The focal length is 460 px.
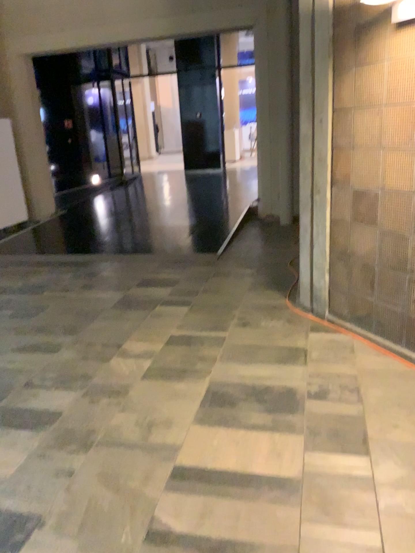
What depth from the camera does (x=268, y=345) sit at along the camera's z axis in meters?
3.33

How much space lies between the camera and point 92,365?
317 centimetres

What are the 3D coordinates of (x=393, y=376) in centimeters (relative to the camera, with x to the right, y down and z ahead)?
(112, 63, 277)

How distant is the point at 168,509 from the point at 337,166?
7.98 feet

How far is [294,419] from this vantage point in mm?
2480

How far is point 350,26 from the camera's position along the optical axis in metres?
2.88

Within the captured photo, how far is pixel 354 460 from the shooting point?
213cm

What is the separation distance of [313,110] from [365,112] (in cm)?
49

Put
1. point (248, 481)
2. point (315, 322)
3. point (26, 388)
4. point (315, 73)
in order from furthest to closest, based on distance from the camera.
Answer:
point (315, 322)
point (315, 73)
point (26, 388)
point (248, 481)

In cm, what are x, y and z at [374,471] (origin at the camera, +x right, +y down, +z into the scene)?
(75, 90, 206)

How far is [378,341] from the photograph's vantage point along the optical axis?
10.2 ft

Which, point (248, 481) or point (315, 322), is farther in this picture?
point (315, 322)

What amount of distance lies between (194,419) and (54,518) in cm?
84

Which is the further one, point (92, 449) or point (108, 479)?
point (92, 449)

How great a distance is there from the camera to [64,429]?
2504mm

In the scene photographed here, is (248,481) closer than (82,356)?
Yes

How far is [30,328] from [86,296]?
726 mm

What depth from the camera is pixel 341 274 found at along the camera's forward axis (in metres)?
3.42

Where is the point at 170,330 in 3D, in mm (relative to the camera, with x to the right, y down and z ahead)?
(-280, 470, 3607)

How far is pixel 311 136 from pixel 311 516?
254 centimetres

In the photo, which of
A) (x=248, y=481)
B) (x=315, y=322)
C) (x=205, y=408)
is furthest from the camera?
(x=315, y=322)

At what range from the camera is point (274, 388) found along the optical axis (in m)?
2.78

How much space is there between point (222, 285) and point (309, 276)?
1.19m
